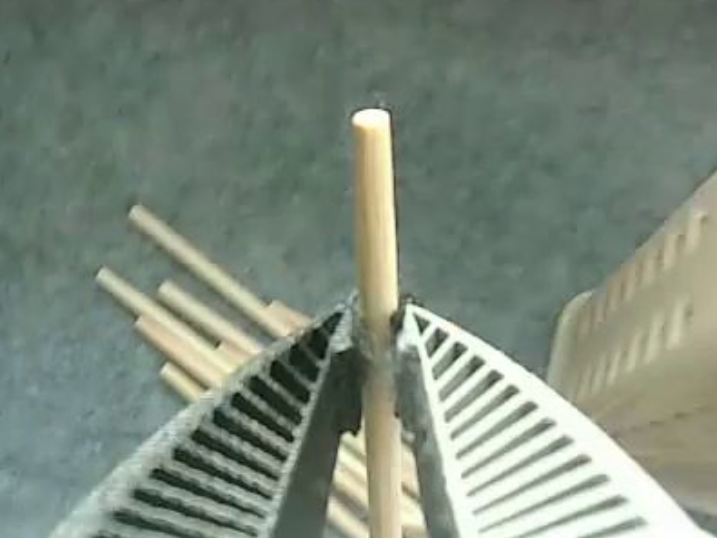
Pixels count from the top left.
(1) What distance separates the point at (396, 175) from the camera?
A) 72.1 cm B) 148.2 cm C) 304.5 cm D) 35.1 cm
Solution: D
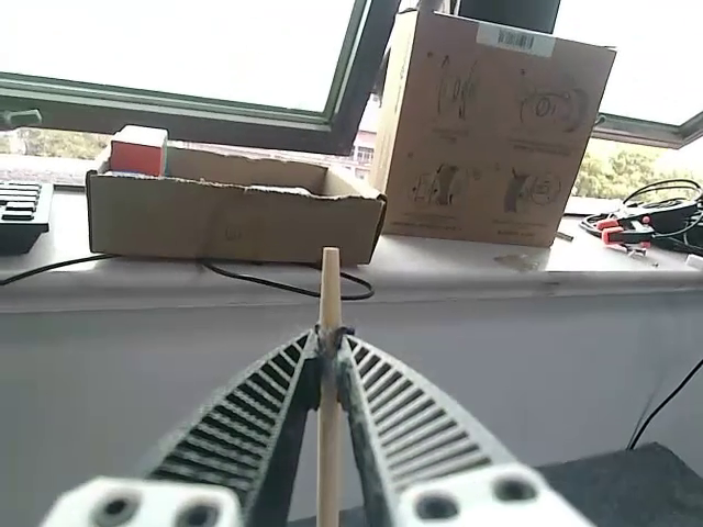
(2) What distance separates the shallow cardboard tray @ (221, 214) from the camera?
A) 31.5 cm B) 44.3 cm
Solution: A
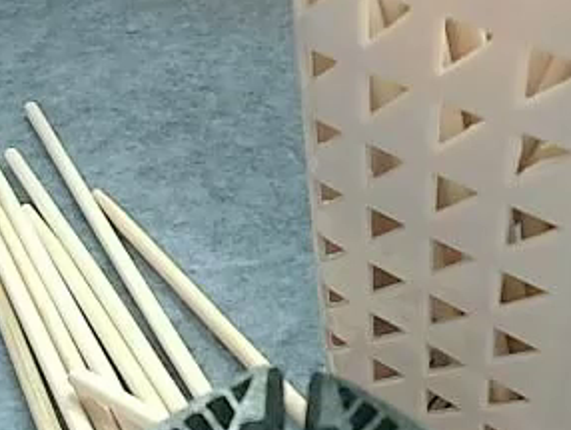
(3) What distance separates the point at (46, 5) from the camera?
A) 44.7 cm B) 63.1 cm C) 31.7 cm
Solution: A
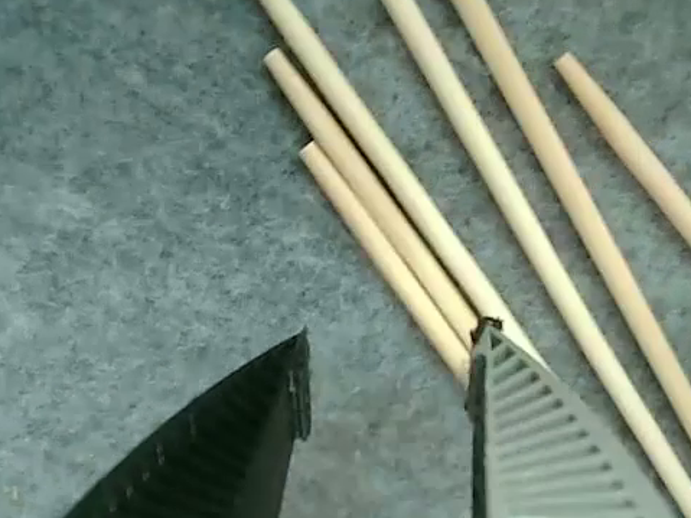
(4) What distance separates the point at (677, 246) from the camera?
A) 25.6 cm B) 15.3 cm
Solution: B
